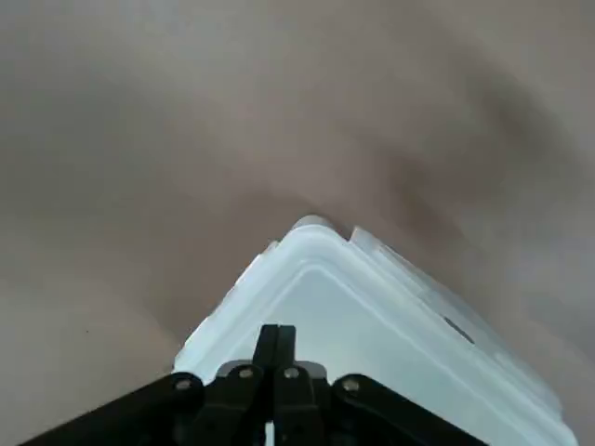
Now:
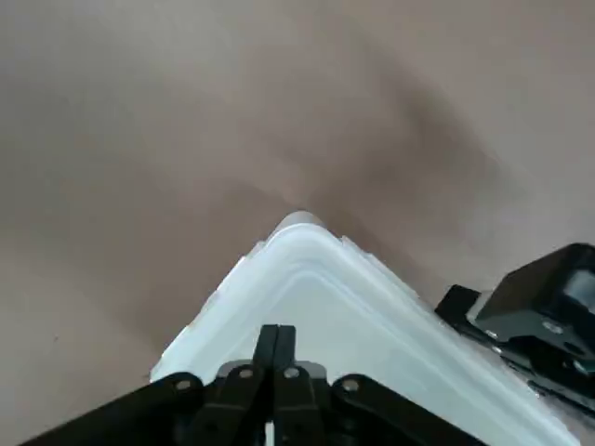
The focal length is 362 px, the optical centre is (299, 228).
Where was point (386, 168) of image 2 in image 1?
[398, 175]
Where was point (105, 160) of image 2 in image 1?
[134, 164]
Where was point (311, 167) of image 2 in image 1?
[326, 173]
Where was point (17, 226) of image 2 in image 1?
[53, 224]
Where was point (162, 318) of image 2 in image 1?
[182, 313]
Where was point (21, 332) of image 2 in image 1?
[54, 322]
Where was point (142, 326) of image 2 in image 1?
[163, 321]
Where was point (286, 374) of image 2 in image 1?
on the gripper
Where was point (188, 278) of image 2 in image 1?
[207, 276]
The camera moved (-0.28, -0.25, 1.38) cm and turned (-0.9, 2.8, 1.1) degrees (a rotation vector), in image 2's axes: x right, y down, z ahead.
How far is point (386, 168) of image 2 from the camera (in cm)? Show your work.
Same point in image 1: (398, 175)
Lens distortion: small
Corrected for the turn = (398, 175) rotated by (0.9, -2.8, -1.1) degrees = (378, 168)
Disparity in x = 378 − 386 = -8 px, too small to triangulate
Depth ≈ 27.6 cm
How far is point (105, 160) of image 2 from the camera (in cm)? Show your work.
Same point in image 1: (134, 164)
Lens distortion: small
Corrected for the turn = (134, 164) rotated by (0.9, -2.8, -1.1) degrees = (110, 160)
Disparity in x = 110 − 105 = 5 px, too small to triangulate
Depth ≈ 27.5 cm
